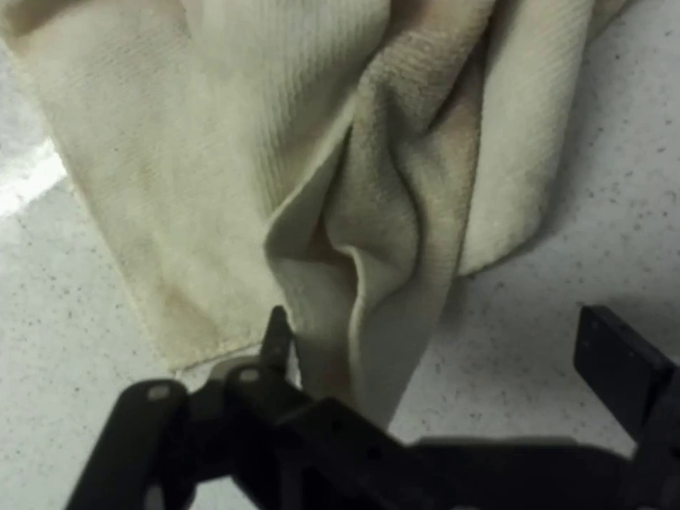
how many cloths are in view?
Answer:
just one
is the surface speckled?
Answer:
yes, with small dark specks
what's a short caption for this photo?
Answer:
black gripper at a crumpled cream cloth
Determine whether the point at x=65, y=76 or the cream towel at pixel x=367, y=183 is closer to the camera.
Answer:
The cream towel at pixel x=367, y=183.
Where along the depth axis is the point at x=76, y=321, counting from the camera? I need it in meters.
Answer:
About 0.221 metres.
